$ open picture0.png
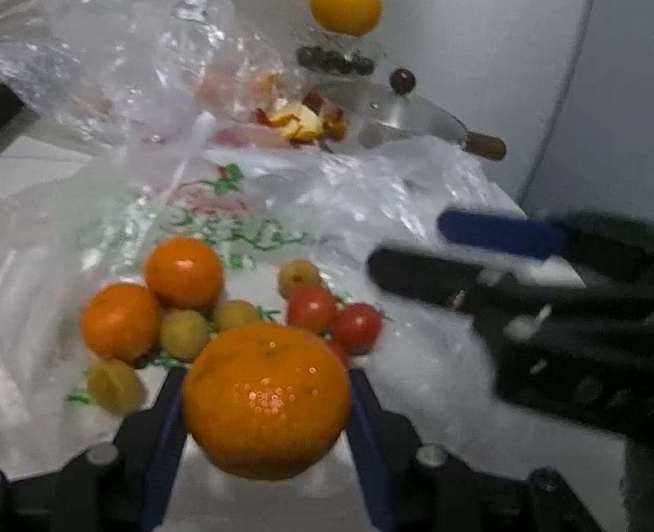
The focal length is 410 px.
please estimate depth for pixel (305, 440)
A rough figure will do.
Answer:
9 centimeters.
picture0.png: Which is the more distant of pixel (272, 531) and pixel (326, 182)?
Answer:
Pixel (326, 182).
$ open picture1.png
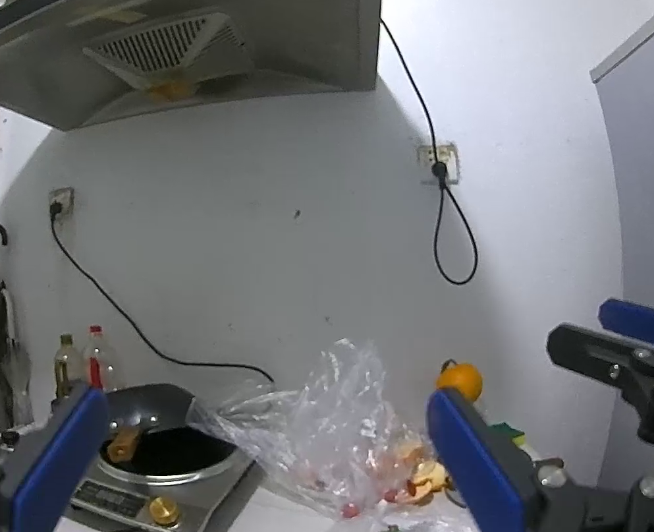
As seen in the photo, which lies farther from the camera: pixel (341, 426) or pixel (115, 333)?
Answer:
Pixel (115, 333).
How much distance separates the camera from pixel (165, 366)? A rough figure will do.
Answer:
93 centimeters.
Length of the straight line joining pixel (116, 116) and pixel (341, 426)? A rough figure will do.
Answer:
96 centimeters.
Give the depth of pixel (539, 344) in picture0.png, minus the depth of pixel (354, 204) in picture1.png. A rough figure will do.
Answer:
-84 centimeters.
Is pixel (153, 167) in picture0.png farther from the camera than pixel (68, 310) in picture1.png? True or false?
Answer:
False.
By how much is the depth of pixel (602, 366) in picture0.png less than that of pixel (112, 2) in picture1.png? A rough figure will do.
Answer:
40 centimeters.
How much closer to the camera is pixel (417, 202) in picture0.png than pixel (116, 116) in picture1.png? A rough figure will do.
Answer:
71 centimeters.
